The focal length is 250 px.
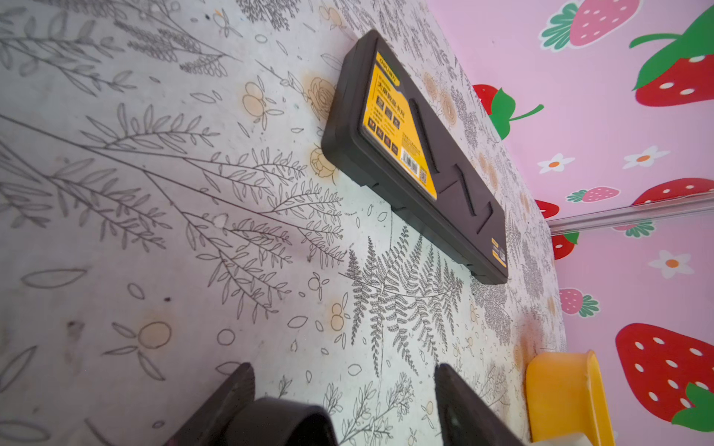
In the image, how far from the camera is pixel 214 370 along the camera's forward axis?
9.2cm

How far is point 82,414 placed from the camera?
6.8 centimetres

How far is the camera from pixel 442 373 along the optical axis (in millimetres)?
86

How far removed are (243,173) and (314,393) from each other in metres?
0.101

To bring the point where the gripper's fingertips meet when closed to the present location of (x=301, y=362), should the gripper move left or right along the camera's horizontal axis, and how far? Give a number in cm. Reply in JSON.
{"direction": "left", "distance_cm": 2.0}

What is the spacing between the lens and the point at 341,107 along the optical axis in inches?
5.61

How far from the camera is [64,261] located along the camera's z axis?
0.071 m

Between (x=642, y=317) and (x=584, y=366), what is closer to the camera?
(x=584, y=366)

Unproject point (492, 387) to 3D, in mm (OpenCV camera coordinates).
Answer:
(151, 150, 259)

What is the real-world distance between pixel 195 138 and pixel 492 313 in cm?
32.8

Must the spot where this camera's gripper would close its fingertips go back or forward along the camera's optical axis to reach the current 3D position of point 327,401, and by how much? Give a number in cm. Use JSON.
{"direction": "forward", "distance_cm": 2.8}

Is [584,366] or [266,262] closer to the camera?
[266,262]

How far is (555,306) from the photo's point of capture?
1.895 ft

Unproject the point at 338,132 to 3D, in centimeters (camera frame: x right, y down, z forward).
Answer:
(-0.5, -5.1, 13.4)

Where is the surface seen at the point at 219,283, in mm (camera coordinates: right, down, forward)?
(-50, 18, 98)

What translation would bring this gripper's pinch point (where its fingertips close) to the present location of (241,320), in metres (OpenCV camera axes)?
(-0.042, -0.018, 0.007)

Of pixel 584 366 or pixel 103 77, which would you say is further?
pixel 584 366

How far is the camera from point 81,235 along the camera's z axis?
74 millimetres

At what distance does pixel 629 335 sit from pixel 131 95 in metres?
0.920

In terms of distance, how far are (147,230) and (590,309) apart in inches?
35.64

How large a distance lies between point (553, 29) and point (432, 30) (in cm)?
18.4

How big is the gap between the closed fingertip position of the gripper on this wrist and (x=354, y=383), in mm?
48

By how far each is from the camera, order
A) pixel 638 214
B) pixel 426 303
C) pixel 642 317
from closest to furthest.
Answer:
pixel 426 303, pixel 642 317, pixel 638 214

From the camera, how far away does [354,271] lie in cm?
14.9

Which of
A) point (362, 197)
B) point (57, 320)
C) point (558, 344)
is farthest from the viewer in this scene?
point (558, 344)

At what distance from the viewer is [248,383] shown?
0.283ft

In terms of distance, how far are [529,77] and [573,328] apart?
0.603 meters
